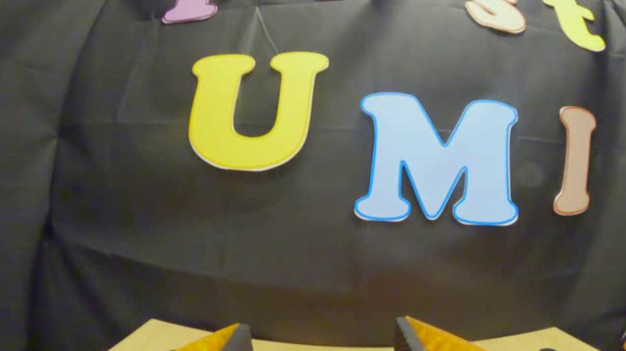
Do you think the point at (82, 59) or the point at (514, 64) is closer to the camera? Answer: point at (514, 64)
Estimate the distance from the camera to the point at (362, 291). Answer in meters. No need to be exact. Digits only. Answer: 0.68
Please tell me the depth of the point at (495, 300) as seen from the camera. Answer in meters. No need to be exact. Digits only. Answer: 0.65
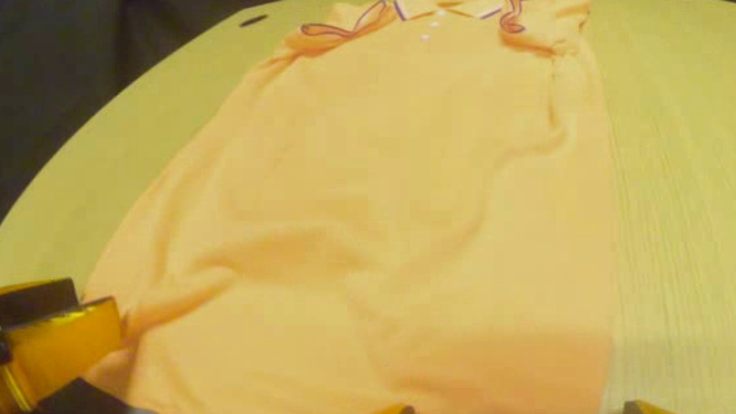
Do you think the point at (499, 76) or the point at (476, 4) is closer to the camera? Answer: point at (499, 76)
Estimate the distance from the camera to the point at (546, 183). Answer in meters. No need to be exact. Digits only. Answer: 0.21
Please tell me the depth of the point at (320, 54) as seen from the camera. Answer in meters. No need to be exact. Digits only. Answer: 0.42
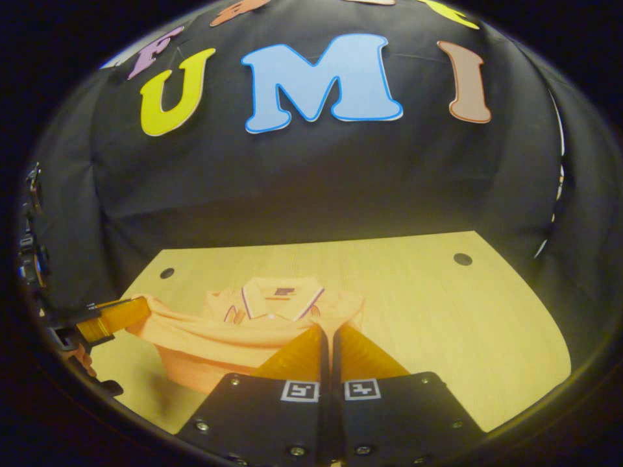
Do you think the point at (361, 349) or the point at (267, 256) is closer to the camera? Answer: point at (361, 349)
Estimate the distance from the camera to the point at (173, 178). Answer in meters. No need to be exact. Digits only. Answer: 0.48
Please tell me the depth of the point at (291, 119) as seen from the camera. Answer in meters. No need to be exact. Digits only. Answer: 0.39
